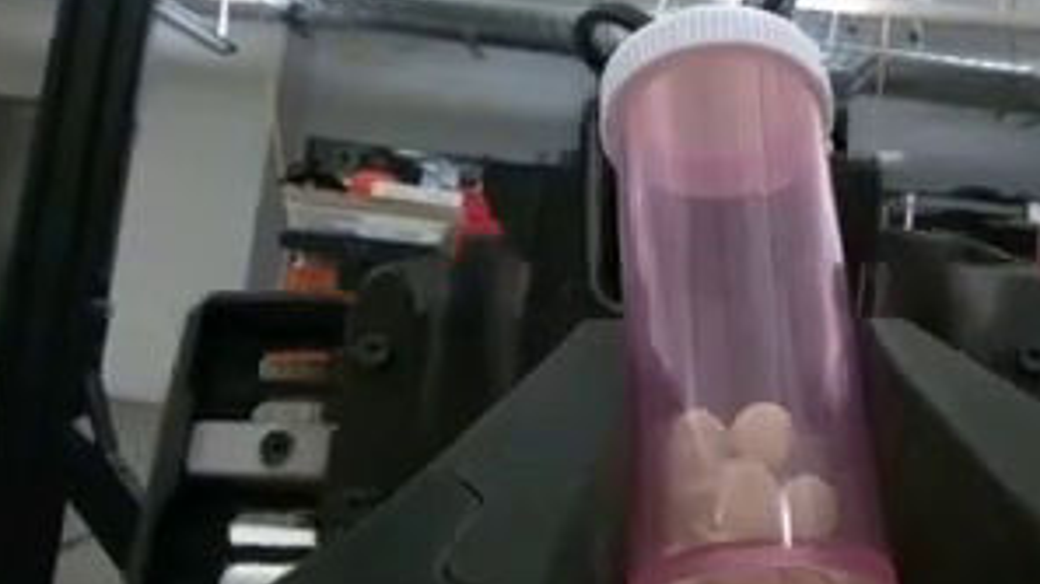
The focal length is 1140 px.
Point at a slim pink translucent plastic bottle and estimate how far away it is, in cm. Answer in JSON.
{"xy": [758, 550], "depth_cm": 8.6}
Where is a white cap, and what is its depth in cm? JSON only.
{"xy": [705, 26], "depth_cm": 12.1}
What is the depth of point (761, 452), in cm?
9.2
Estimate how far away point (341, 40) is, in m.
5.048
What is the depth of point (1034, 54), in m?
4.806
